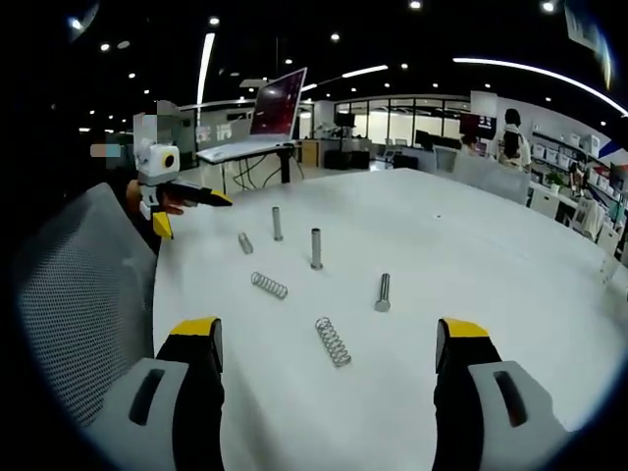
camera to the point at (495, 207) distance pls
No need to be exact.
Approximately 0.6 m.
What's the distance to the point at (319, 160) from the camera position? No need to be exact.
Approximately 4.8 m.
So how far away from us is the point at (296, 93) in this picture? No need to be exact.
Approximately 0.5 m.
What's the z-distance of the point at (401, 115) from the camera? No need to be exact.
Approximately 4.7 m.
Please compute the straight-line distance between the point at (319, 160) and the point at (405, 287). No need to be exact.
Approximately 4.9 m.
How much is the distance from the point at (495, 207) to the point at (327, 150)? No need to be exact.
Approximately 4.6 m.
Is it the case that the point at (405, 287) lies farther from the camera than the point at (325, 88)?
No.
